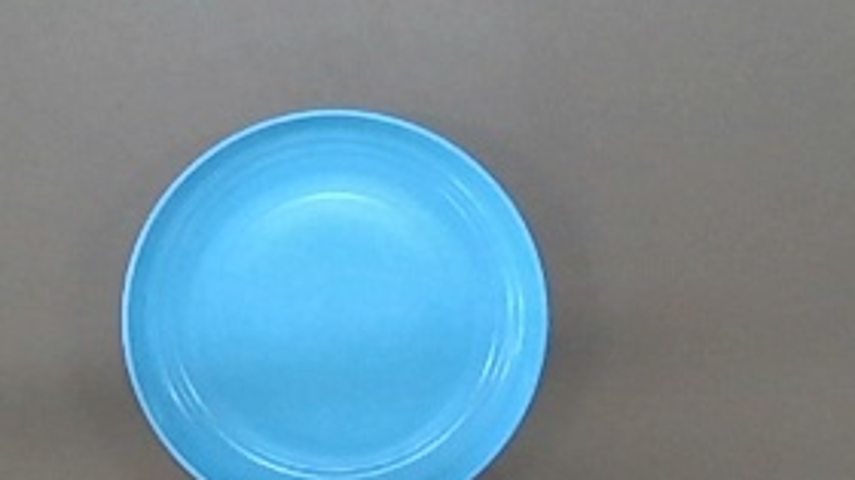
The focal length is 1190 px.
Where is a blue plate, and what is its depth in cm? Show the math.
Pixel: (334, 319)
Edges: (120, 321), (548, 321)
Span in pixels = 548 - 120 = 428 px
Actual span: about 19.8 cm
Distance from the camera = focal length * actual span / span in pixels = 1190 * 19.8 / 428 = 55.1 cm
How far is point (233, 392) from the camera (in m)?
0.570
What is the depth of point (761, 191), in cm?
56.9
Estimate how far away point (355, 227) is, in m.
0.564
